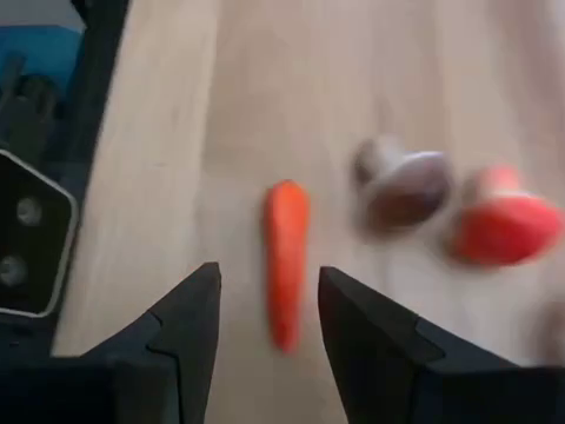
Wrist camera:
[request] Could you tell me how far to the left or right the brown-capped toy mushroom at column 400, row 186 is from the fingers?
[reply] Right by 3.8cm.
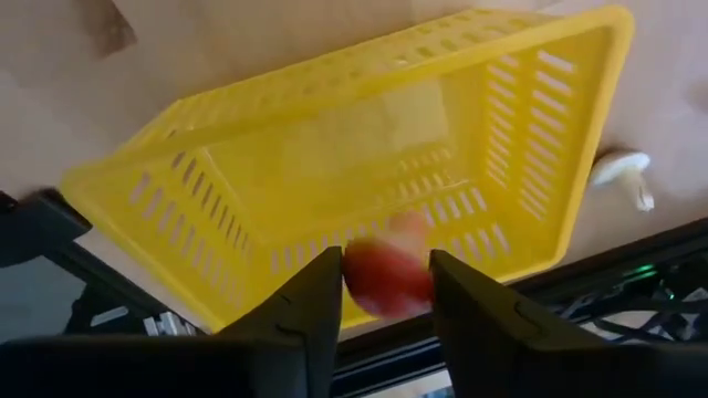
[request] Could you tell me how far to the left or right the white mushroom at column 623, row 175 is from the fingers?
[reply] Right by 13.3cm.
